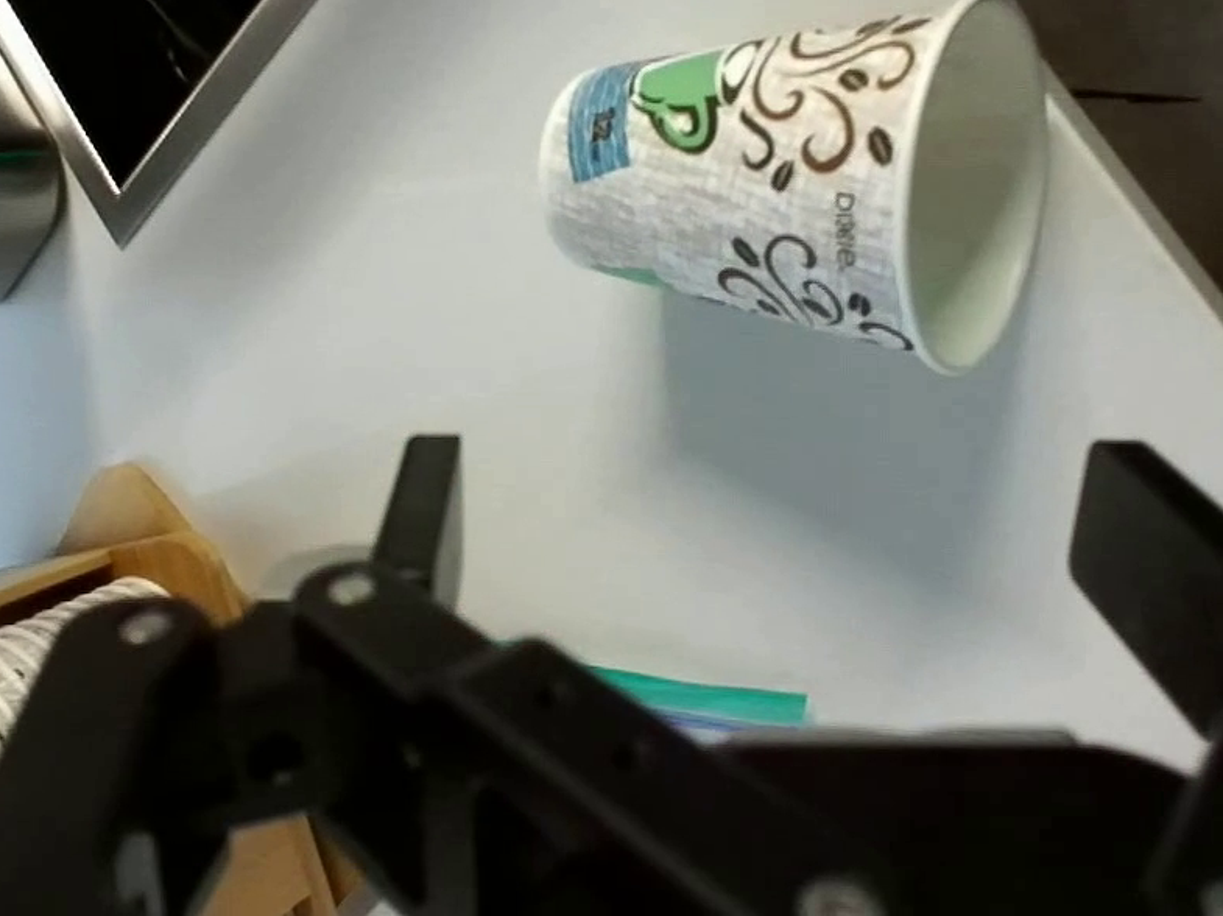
The real width of the coffee cup located at [773, 175] is roughly 2.8 inches.
The longest side of the coffee cup located at [773, 175] is approximately 4.9 inches.
